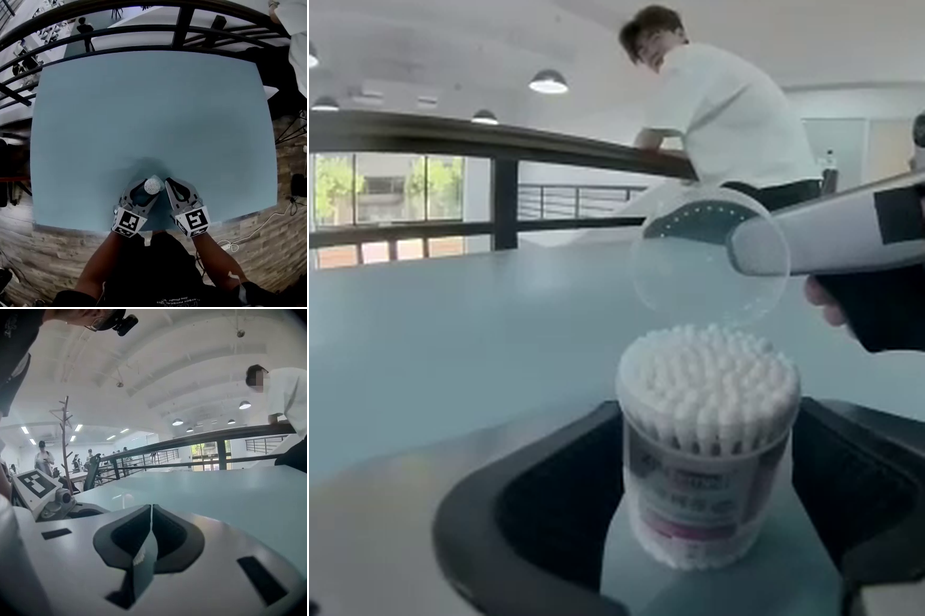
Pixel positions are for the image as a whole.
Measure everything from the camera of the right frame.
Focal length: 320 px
Depth comparison of pixel column 795, row 20 and pixel column 699, row 7: the farther is pixel column 699, row 7.
Of pixel column 909, row 3 and pixel column 596, row 45, the one in front from the camera's view is pixel column 909, row 3.
The distance from the camera to pixel column 569, row 64 is 456 cm.
Going straight from pixel column 618, row 74 to pixel column 795, row 20 covers 262 cm.
Out of pixel column 618, row 74 and pixel column 860, row 165, closest to the camera is pixel column 860, row 165.
A string stretched from pixel column 596, row 45 to pixel column 909, row 3 would measure 426 cm.
A straight line from pixel column 699, row 7 to pixel column 569, row 64 would be 266 cm long.
